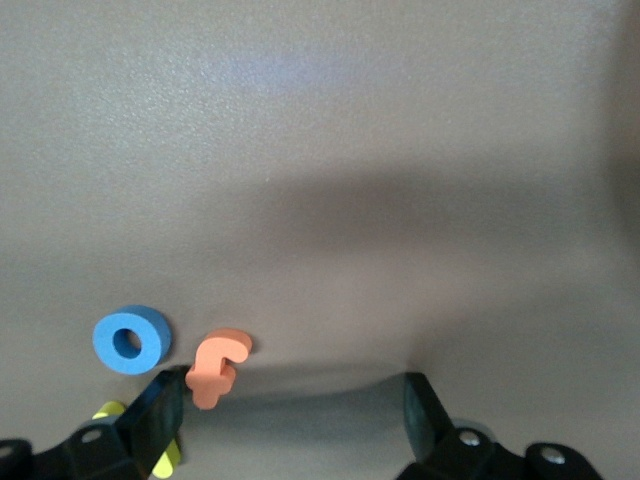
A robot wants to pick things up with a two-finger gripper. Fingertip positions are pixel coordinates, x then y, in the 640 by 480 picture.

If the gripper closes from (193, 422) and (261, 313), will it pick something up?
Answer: Yes

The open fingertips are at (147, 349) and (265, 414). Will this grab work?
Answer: No

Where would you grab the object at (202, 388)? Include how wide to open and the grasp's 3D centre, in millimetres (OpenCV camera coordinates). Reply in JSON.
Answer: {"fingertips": [[190, 428], [247, 296]], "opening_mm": 61, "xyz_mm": [-39, 46, 144]}

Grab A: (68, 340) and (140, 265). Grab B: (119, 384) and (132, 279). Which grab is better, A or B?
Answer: B

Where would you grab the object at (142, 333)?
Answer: [[99, 369], [174, 299]]

